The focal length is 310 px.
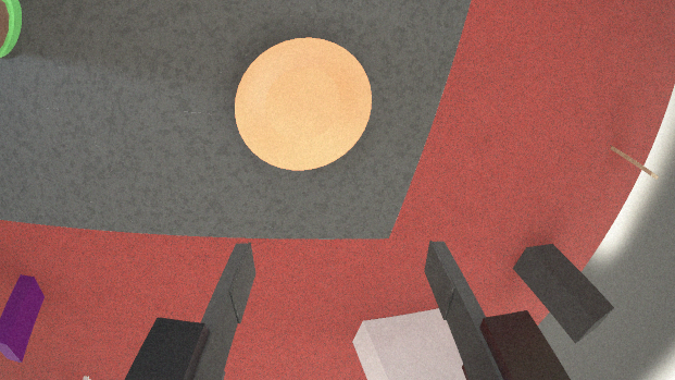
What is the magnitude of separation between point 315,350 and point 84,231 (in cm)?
171.6

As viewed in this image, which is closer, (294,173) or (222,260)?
(294,173)

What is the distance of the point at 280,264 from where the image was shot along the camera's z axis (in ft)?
4.897

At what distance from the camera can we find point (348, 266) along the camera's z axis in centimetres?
164.0

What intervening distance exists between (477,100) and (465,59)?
22.2 centimetres

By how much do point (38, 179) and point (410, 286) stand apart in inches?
78.16

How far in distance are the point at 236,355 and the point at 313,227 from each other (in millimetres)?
1862

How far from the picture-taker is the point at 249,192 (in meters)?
0.422

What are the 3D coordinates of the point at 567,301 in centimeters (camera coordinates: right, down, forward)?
(172.1, 82.7, 174.6)

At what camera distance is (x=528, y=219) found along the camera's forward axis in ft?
6.521

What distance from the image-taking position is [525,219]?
1.970 m

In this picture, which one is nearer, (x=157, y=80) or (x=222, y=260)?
(x=157, y=80)

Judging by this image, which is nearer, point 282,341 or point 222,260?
point 222,260

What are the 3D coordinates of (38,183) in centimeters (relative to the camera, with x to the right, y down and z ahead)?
(-44.3, -1.0, 30.3)

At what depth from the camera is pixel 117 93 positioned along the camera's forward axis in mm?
295

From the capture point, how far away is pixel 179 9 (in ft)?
0.893

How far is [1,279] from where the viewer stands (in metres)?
0.993
